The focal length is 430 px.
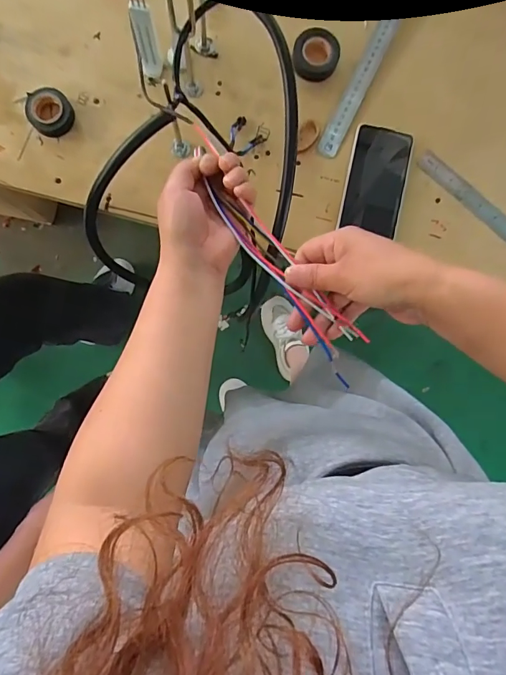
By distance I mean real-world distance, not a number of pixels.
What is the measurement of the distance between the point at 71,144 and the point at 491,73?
0.55m

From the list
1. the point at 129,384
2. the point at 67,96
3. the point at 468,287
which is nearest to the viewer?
the point at 468,287

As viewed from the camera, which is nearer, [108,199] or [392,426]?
[392,426]

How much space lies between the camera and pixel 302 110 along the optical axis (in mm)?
550

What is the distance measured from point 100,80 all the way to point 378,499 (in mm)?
584

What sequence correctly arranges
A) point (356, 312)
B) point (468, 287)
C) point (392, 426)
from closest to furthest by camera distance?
point (468, 287), point (356, 312), point (392, 426)

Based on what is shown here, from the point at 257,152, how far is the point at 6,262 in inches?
38.56

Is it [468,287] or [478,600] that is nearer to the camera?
[478,600]

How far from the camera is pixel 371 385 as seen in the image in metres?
0.59

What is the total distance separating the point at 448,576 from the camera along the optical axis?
168mm

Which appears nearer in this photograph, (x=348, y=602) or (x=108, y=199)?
(x=348, y=602)

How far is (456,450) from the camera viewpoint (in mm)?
388

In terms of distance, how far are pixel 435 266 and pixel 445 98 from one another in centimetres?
40.9

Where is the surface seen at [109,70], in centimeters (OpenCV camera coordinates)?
(-18.1, -33.7, 54.0)

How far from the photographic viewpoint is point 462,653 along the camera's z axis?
0.483 feet

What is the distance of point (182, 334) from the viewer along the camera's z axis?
0.33 meters

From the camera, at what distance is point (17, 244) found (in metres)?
1.22

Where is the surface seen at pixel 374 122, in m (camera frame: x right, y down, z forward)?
(0.155, -0.274, 0.546)

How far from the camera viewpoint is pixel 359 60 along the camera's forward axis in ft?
1.79

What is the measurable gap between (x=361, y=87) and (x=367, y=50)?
0.04m

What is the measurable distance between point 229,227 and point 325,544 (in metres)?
0.27

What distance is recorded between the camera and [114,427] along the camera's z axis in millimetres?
291

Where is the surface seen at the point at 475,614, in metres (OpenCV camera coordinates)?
(0.082, 0.101, 0.157)
